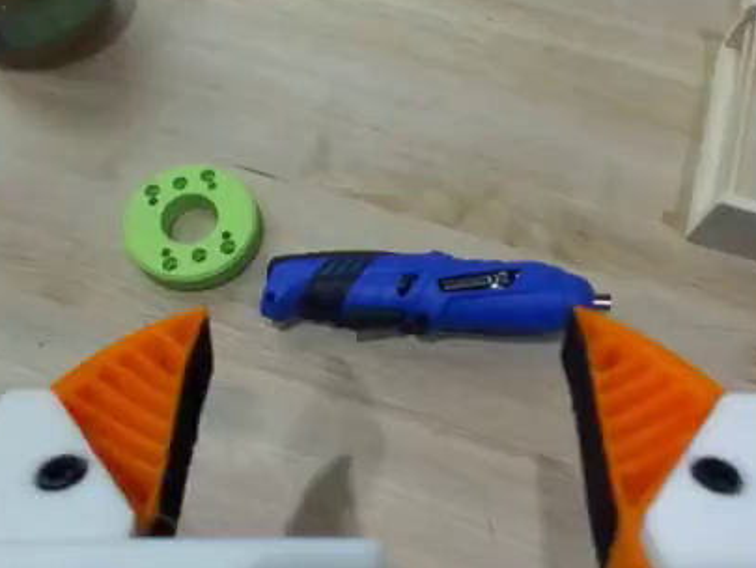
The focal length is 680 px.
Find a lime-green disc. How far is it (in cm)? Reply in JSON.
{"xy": [196, 266], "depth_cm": 44.0}
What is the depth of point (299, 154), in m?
0.499
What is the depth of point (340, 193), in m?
0.486
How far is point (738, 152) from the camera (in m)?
0.468
